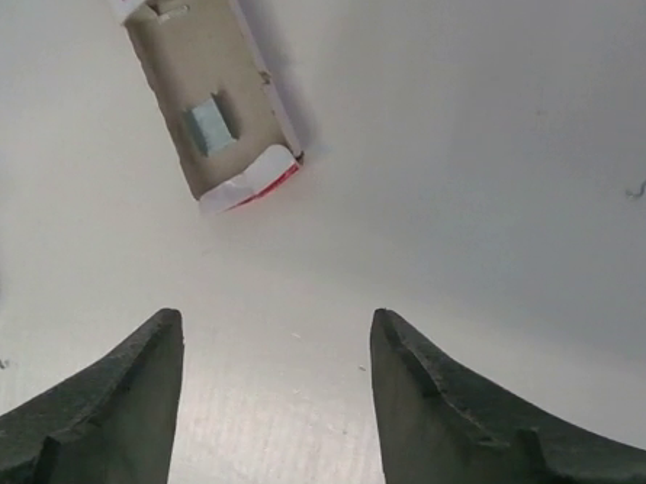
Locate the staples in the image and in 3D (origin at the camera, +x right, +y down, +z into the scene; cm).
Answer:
[211, 123], at (-3.7, -3.9, 20.6)

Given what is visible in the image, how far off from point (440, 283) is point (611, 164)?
5.9 cm

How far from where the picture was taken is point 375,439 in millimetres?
204

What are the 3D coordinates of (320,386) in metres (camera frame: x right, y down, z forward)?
(-0.001, 0.048, 0.207)

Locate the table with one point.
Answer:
(534, 249)

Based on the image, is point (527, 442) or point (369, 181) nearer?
point (527, 442)

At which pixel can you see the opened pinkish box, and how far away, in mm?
(222, 39), 203 mm

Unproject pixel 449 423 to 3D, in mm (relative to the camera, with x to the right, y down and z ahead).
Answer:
(17, 24, 83)

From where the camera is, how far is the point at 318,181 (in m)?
0.202

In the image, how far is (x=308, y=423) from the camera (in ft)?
0.685

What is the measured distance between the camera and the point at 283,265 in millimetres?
207

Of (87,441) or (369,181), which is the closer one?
(87,441)

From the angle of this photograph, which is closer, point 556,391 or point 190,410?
point 556,391

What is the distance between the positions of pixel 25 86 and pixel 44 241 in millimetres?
58

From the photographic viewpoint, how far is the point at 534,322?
19.0 centimetres

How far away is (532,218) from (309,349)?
0.081 m

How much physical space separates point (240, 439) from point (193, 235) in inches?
2.87

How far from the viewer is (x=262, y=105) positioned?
0.203 meters

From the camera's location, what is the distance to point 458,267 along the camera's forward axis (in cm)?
19.4

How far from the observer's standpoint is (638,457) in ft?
0.241
